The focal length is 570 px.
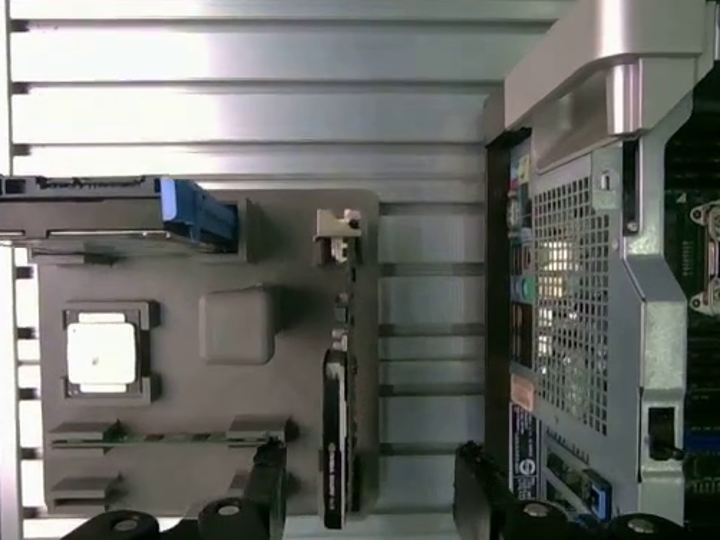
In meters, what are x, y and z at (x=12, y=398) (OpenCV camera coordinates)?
(-0.229, 0.085, 0.360)

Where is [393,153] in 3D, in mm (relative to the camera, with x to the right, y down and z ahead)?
(22, -76, 372)

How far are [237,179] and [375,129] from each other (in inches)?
3.75

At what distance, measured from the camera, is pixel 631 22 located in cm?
20.6

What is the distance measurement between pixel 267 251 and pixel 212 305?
5.61 inches

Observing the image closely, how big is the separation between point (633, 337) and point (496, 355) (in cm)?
14.9

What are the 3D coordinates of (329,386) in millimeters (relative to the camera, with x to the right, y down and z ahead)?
(-16, 60, 290)

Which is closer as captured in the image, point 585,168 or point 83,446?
point 585,168

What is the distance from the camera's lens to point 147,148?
366mm

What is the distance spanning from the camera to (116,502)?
13.92 inches

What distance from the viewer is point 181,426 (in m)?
0.358

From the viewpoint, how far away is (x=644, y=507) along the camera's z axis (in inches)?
8.11

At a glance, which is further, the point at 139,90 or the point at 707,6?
the point at 139,90

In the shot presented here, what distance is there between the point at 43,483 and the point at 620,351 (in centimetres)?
35.2

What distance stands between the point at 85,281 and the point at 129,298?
0.100 ft

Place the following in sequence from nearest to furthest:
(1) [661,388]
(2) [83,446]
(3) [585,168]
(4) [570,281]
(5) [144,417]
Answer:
(1) [661,388], (3) [585,168], (4) [570,281], (2) [83,446], (5) [144,417]

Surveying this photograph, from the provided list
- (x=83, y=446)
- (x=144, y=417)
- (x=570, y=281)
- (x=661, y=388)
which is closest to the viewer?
(x=661, y=388)

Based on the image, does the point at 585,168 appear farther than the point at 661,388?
Yes

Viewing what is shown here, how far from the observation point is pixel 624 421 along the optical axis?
21.8 centimetres

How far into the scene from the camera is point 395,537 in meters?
0.372

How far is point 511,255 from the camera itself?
35.4 centimetres

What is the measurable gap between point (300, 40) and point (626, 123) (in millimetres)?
227

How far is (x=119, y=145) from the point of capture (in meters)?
0.366
